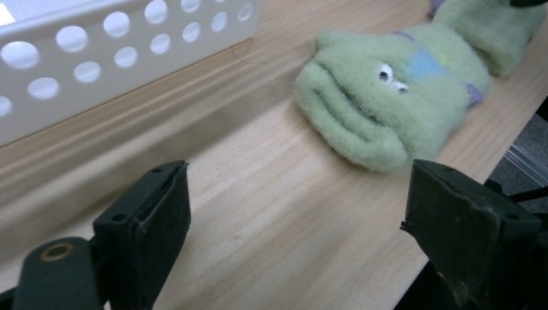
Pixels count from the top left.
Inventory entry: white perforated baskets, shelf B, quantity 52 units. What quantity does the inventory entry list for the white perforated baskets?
The entry lists 52 units.
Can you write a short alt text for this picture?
A robot gripper's dark fingers open over a wooden surface with a fuzzy green item and a white basket with round holes.
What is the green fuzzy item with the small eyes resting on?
It is resting on a light wood-grain surface.
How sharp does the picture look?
Somewhat soft and low in detail.
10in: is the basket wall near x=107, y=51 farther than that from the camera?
No
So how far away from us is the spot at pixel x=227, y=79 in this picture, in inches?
5.9in
